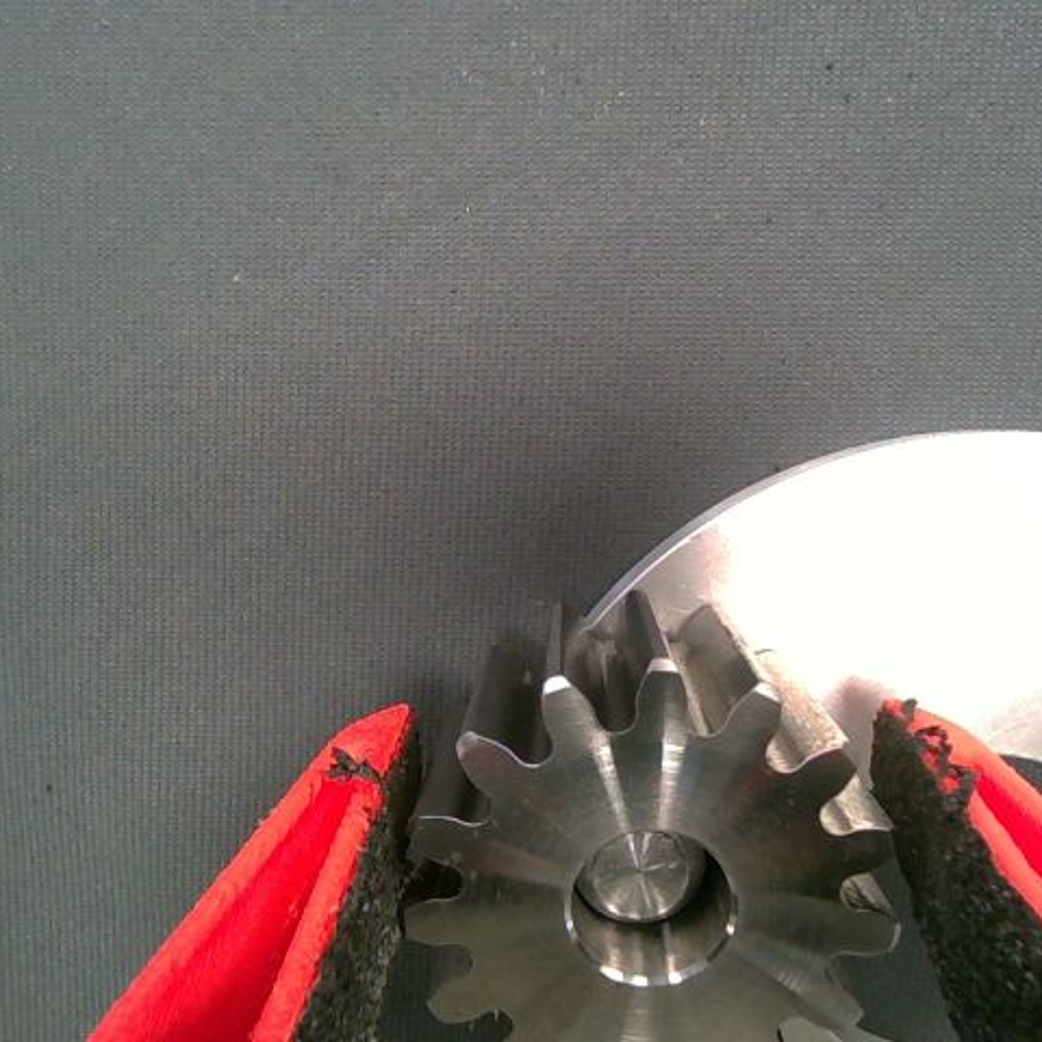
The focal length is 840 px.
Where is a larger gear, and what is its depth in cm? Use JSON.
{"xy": [663, 836], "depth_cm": 8.5}
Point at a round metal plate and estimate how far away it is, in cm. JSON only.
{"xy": [1030, 585], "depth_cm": 10.6}
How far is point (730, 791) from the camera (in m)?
0.08
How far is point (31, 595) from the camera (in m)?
0.12
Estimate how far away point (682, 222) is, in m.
0.11
